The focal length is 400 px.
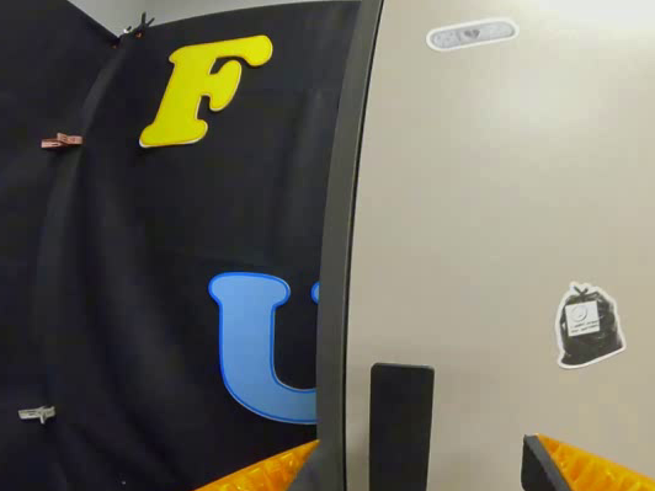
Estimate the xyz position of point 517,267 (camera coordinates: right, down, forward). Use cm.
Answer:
(9.7, 1.2, 19.1)

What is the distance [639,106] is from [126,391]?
94.2 centimetres

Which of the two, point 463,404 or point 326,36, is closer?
point 463,404

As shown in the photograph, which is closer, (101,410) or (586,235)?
(586,235)

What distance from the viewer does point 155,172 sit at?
0.80 metres

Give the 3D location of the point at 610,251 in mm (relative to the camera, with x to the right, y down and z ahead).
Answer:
(148, 2, 177)

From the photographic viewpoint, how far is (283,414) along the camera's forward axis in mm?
675

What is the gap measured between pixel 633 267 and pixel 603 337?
0.158 feet

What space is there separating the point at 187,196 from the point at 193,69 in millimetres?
360

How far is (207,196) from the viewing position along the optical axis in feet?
2.52

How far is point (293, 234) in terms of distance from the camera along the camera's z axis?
0.73m

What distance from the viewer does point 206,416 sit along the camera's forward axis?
69.9 centimetres

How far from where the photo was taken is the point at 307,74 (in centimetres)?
78.2

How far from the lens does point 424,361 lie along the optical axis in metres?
0.20

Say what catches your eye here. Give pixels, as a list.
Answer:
- black vertical handle [400,458]

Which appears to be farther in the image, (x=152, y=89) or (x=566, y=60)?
(x=152, y=89)

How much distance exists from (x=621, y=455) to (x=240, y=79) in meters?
0.93

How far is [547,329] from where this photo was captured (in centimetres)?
18.2
